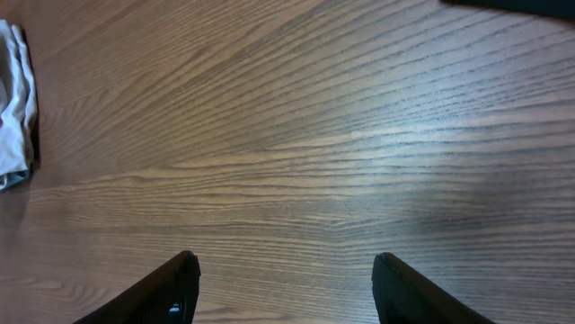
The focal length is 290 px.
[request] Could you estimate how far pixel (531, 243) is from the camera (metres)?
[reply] Around 0.190 m.
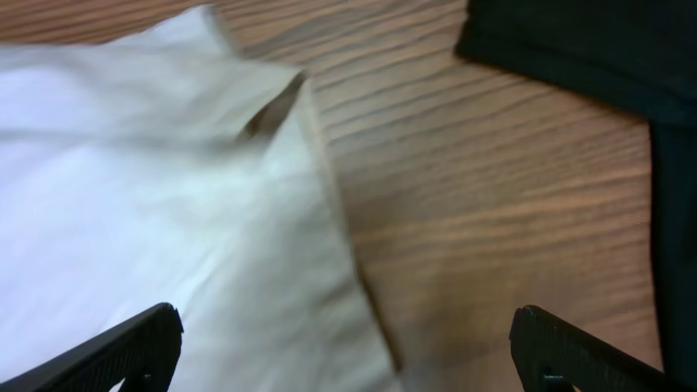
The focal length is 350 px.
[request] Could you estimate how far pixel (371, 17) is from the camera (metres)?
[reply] Around 0.189 m.
